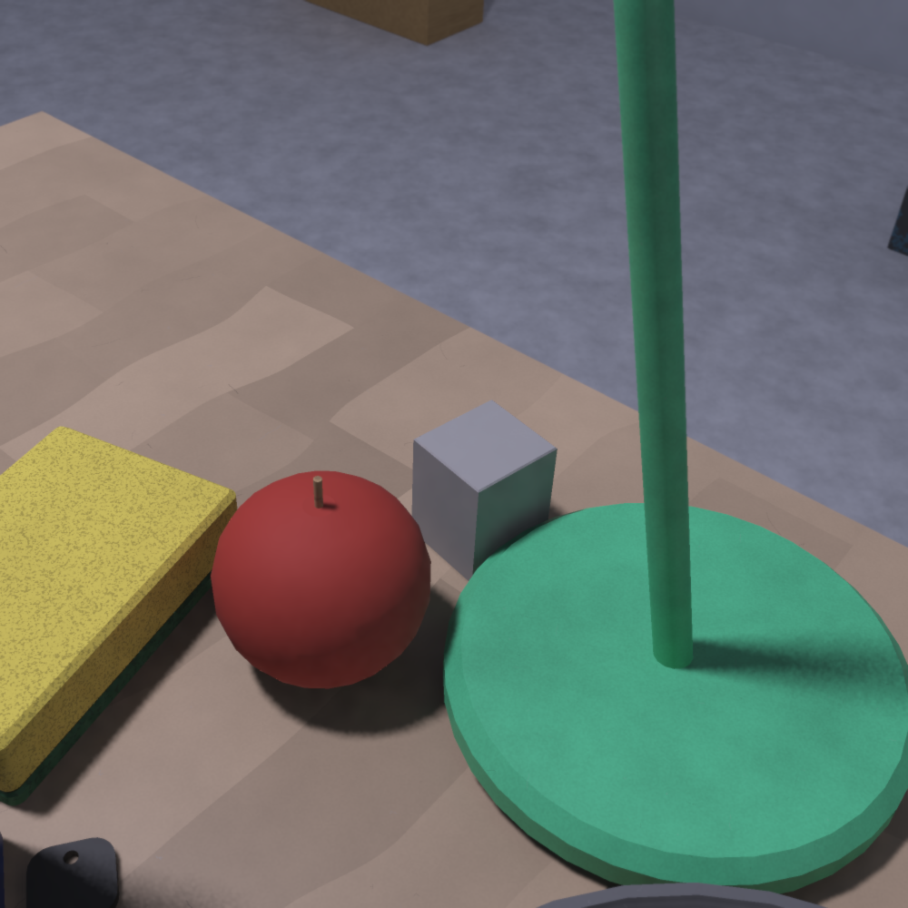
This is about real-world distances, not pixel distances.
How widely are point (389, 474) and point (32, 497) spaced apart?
12.6 centimetres

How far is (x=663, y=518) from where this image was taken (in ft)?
1.006

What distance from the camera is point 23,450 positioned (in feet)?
1.417

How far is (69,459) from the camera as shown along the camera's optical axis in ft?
1.270

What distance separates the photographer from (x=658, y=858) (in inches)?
11.78

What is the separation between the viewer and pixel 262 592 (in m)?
0.319

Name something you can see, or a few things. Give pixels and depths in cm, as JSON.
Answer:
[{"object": "block", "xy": [479, 484], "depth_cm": 36.4}]

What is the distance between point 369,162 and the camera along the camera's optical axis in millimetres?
2373

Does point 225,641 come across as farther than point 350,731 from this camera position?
Yes

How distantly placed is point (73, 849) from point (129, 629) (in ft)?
0.210

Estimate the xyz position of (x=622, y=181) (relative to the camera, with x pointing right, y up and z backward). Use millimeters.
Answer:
(342, 554, -2354)

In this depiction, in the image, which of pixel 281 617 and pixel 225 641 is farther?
pixel 225 641

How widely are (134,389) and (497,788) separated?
0.762 ft

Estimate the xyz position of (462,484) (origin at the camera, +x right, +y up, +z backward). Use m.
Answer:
(0.003, -0.010, -0.367)

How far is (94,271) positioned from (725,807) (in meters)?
0.365

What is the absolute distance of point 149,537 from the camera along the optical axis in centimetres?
36.2

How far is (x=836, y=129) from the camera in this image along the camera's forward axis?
8.452ft

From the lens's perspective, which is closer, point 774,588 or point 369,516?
point 369,516
